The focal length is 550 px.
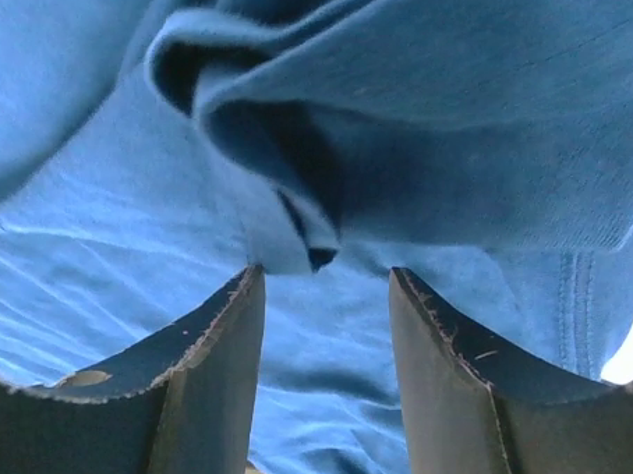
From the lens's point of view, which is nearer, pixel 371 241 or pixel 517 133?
pixel 517 133

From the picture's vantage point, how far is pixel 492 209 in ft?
0.424

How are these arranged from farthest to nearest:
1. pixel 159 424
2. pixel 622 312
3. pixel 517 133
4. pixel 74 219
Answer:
pixel 74 219 → pixel 622 312 → pixel 517 133 → pixel 159 424

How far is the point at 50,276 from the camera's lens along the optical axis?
9.26 inches

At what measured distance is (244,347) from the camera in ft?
0.383

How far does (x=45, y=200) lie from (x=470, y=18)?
0.489 ft

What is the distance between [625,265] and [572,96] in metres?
0.057

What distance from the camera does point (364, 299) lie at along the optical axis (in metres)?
0.174

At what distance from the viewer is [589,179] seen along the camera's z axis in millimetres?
116

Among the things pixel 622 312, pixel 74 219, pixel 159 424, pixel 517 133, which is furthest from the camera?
pixel 74 219

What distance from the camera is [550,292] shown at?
14.7 cm

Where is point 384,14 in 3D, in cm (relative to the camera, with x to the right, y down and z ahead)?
(1.3, -4.2, 10.2)

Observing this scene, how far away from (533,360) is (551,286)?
0.225 feet

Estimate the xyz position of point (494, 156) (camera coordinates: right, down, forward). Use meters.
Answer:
(0.041, -0.018, 0.124)

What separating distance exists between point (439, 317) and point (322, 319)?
0.086 metres

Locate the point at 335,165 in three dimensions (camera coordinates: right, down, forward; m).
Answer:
(0.005, -0.018, 0.139)

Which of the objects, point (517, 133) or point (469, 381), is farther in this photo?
point (517, 133)

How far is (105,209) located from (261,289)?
0.216 ft

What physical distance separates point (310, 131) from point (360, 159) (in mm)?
14

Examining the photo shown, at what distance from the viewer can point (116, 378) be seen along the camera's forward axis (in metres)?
0.076

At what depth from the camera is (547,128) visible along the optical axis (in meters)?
0.115

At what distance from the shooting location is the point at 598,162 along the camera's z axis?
113mm

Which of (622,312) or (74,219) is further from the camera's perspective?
(74,219)
